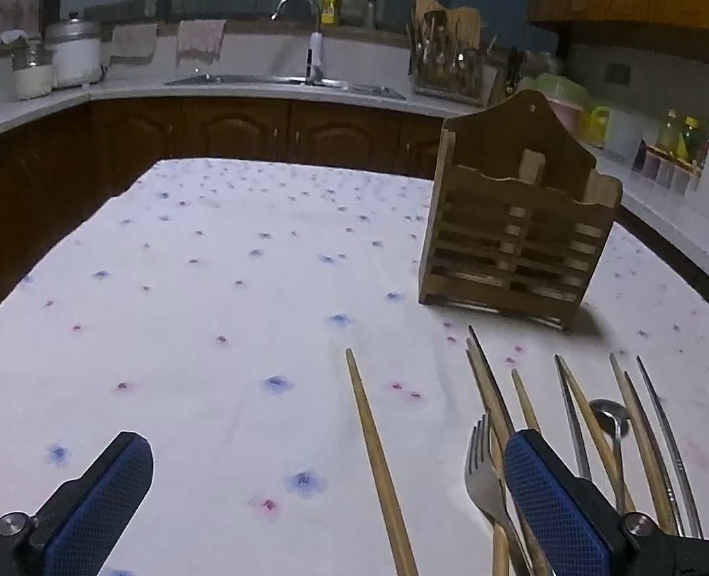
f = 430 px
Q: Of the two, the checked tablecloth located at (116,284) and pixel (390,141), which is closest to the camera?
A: Not in the image.
Q: Locate the tablecloth with one point.
A: (206,342)
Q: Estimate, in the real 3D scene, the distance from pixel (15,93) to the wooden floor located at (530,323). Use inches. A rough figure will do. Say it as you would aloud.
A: Wooden floor not found.
